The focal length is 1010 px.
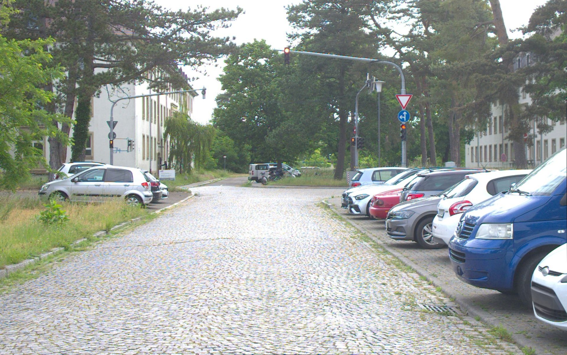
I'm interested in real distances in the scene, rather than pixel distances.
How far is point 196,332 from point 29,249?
817 cm

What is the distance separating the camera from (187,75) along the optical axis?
50.9m

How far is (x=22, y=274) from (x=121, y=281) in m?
2.15

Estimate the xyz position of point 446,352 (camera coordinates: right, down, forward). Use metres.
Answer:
(1.42, 1.53, 8.73)

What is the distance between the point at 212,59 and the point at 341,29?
26.5 m

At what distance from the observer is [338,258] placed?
1706 cm

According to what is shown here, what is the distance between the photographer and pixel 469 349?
9.04m

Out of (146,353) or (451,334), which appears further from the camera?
(451,334)

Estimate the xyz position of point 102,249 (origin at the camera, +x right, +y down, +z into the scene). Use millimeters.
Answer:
(-3384, 1416, 19124)

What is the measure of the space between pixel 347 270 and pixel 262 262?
1592 mm

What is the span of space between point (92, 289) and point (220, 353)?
14.3ft

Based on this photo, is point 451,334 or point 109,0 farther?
point 109,0

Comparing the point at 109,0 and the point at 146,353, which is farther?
the point at 109,0

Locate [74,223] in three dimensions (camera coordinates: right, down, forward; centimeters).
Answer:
(-456, 109, 2229)

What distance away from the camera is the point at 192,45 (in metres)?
51.3

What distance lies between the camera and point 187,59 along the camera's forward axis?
169 feet

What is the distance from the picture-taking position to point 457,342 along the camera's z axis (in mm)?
9335

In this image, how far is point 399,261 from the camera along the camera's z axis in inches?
675

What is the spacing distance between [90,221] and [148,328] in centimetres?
1467

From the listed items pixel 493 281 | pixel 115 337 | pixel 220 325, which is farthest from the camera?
pixel 493 281

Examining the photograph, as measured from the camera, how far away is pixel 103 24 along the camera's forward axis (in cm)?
5616

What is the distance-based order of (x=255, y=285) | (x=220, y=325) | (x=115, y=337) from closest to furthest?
1. (x=115, y=337)
2. (x=220, y=325)
3. (x=255, y=285)

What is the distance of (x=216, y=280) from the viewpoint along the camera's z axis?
13.3m
